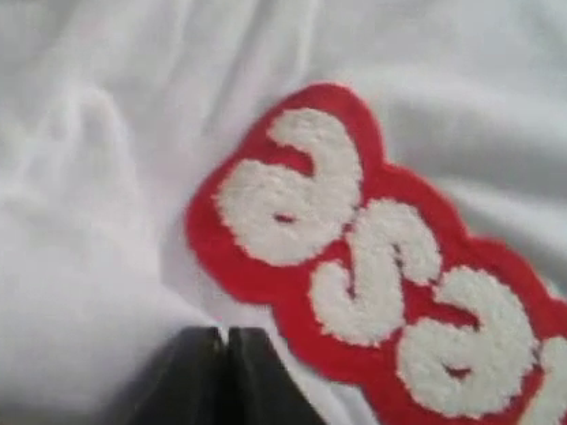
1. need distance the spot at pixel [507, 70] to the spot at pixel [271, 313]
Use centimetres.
11.1 centimetres
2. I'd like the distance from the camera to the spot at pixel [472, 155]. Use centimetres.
21.4 centimetres
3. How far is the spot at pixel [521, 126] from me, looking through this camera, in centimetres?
22.2 centimetres
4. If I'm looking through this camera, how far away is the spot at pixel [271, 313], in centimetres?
18.8 centimetres
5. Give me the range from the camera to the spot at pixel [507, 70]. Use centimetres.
22.4 centimetres
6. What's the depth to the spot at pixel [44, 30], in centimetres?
18.7 centimetres
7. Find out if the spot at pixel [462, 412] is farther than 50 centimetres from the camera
no
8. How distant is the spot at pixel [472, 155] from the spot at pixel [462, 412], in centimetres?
7.7 centimetres
